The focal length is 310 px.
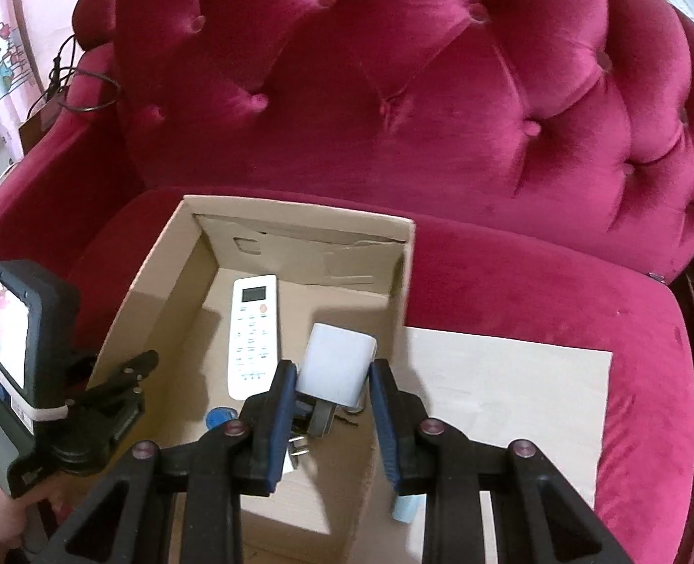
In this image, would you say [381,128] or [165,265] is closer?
[165,265]

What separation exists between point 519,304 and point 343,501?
27.7 centimetres

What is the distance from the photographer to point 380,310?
0.317 meters

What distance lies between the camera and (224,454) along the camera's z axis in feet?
0.206

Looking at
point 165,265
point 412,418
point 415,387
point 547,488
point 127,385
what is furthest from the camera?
point 415,387

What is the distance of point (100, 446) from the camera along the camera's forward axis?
4.27 inches

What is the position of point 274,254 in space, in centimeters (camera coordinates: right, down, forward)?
(-7.2, -2.8, 30.3)

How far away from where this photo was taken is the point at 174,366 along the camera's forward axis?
0.276 metres

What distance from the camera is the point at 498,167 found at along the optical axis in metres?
0.336

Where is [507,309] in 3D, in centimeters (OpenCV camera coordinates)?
(18.2, 3.0, 31.7)

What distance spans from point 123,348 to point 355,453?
0.216 metres

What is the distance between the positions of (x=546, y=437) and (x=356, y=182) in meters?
0.384

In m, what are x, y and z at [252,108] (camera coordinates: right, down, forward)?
(-0.125, -0.235, 0.358)

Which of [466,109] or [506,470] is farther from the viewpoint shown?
[466,109]

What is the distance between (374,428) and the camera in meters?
0.252

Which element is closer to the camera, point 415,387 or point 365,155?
point 415,387

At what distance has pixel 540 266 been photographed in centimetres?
35.2

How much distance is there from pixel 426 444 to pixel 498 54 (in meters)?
0.377

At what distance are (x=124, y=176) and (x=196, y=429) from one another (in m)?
0.464

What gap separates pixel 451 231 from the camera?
0.386m

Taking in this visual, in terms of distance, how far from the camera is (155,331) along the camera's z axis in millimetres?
234

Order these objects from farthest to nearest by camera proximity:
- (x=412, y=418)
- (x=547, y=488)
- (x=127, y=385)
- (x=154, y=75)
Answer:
(x=154, y=75), (x=127, y=385), (x=412, y=418), (x=547, y=488)

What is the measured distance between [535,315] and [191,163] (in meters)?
0.537
